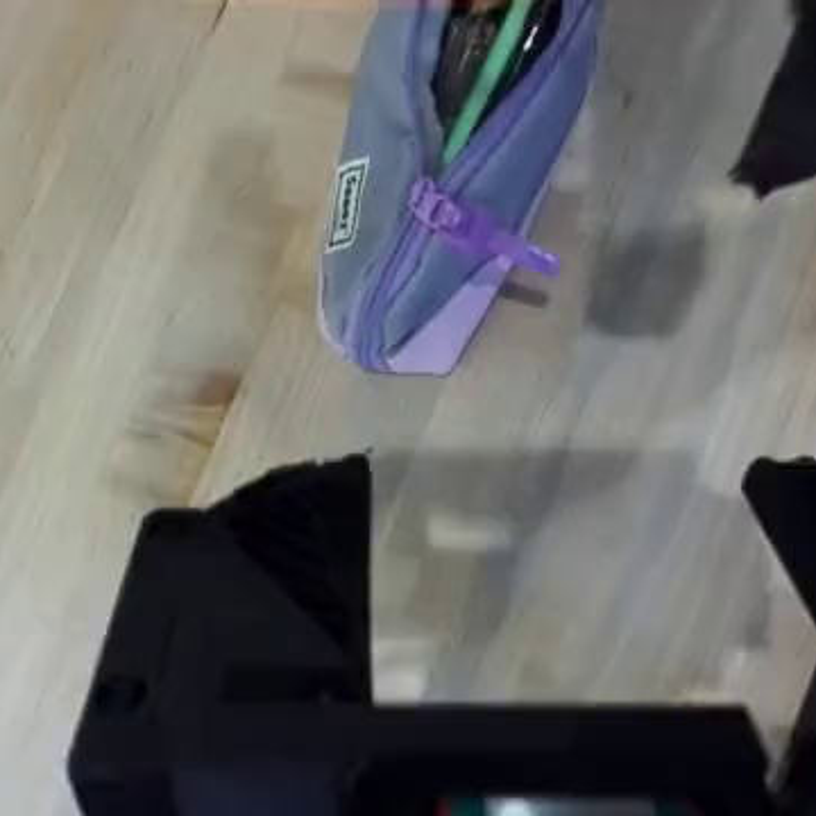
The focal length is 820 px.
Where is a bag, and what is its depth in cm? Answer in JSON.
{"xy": [427, 245], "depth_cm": 31.2}
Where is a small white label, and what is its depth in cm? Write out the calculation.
Location: (350, 182)
Edges: (339, 250), (354, 160)
Size in the image = √((354 − 339)² + (250 − 160)²) = 91 px
Actual size ≈ 4.0 cm
Distance = focal length × actual size / size in the image = 820 × 4.0 / 91 = 36.0 cm
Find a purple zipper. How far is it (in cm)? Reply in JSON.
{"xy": [477, 155], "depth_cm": 30.1}
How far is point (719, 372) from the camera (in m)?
0.377
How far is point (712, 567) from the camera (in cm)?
36.7
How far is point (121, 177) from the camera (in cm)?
42.4
